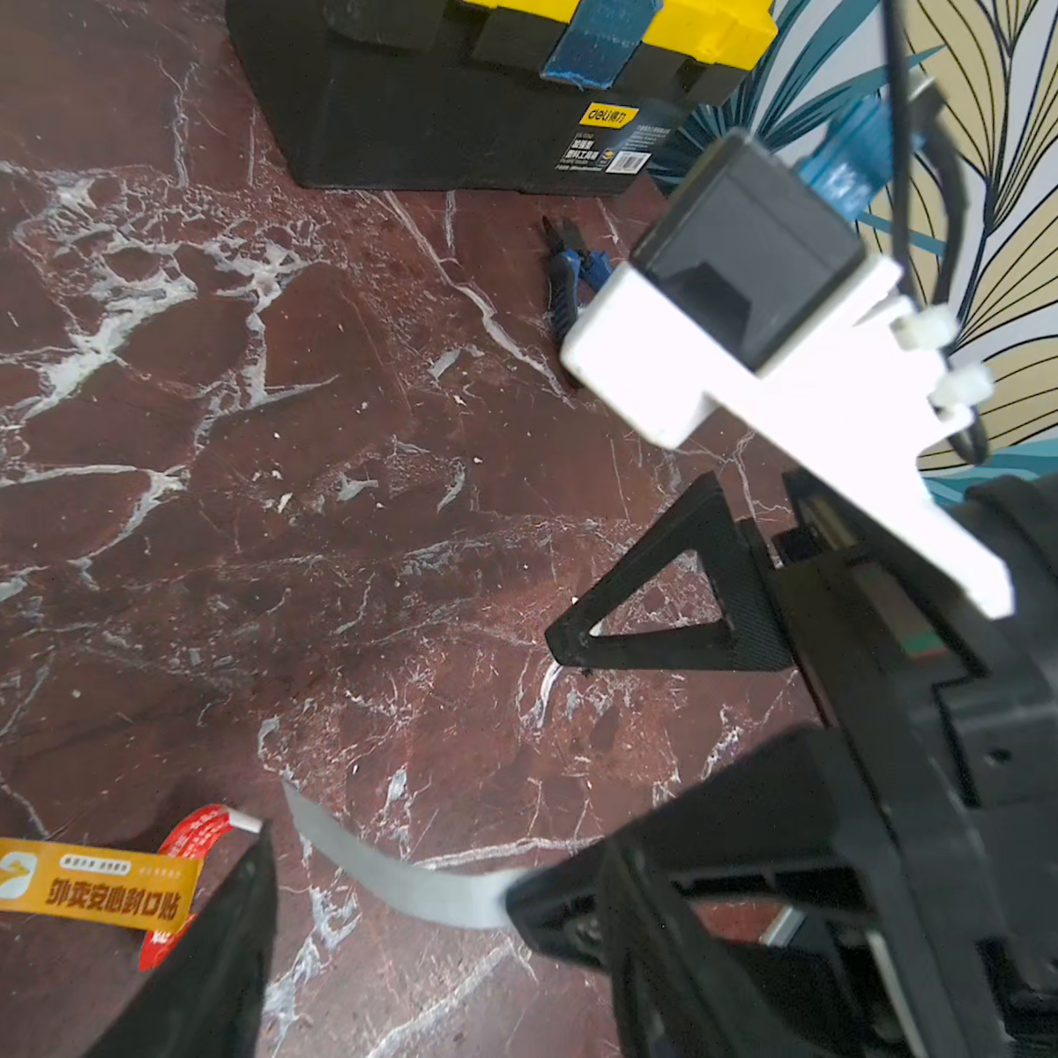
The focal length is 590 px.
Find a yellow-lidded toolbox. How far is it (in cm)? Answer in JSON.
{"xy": [410, 93], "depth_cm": 34.6}
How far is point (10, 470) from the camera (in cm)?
25.2
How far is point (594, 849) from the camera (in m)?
0.121
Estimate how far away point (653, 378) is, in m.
0.112
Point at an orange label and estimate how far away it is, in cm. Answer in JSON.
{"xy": [116, 887], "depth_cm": 20.9}
